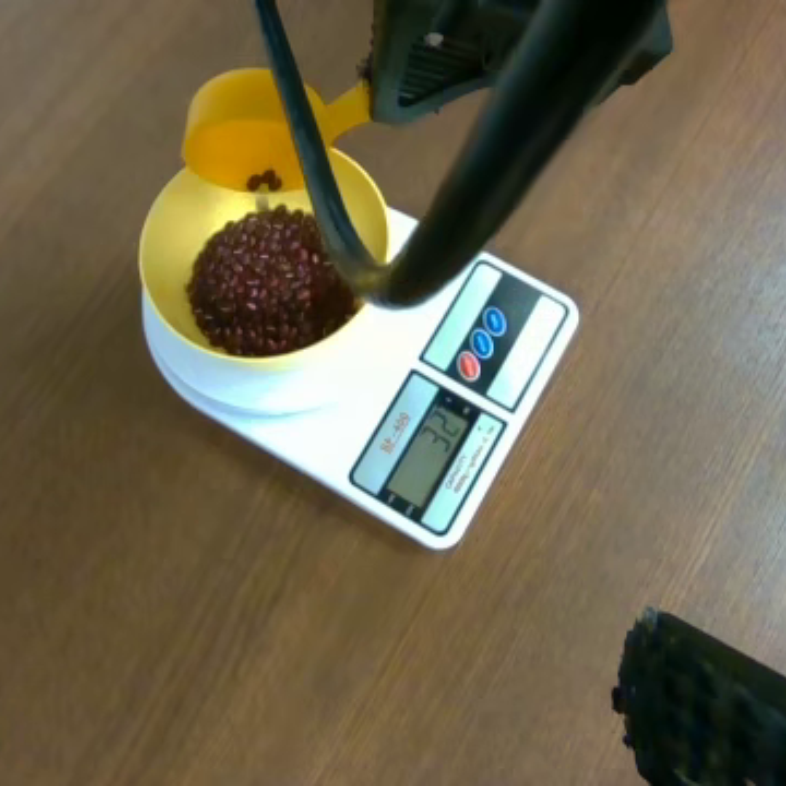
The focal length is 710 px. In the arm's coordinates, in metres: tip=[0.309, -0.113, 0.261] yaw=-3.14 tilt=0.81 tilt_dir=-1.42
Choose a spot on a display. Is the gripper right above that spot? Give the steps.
Display: pixel (437, 439)
Where the gripper would land: (386, 648)
Error right in the image ≈ 0.030 m
Error up in the image ≈ 0.100 m
Image right, in the arm's axes = (cos(yaw), sin(yaw)) = (cos(-3.14), sin(-3.14)) = (-1.000, -0.002)
Image up, in the arm's axes = (-sin(yaw), cos(yaw)) = (0.002, -1.000)
Move = error right × image right + error up × image up = 0.030 × (-1.000, -0.002) + 0.100 × (0.002, -1.000) = (-0.030, -0.100) m
Goal = tip + move = (0.309, -0.113) + (-0.030, -0.100) = (0.279, -0.213) m
Distance to move = √((-0.030)² + (-0.100)²) = 0.104 m
Lined up (within 0.02 m)? 0.104 ≥ 0.02, so no
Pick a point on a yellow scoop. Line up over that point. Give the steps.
Yellow scoop: pixel (239, 143)
Where the gripper would land: (386, 648)
Error right in the image ≈ -0.050 m
Error up in the image ≈ 0.200 m
Image right, in the arm's axes = (cos(yaw), sin(yaw)) = (cos(-3.14), sin(-3.14)) = (-1.000, -0.002)
Image up, in the arm's axes = (-sin(yaw), cos(yaw)) = (0.002, -1.000)
Move = error right × image right + error up × image up = -0.050 × (-1.000, -0.002) + 0.200 × (0.002, -1.000) = (0.050, -0.200) m
Goal = tip + move = (0.309, -0.113) + (0.050, -0.200) = (0.359, -0.313) m
Distance to move = √(0.050² + (-0.200)²) = 0.206 m
Lined up before moving (within 0.02 m)? 0.206 ≥ 0.02, so no
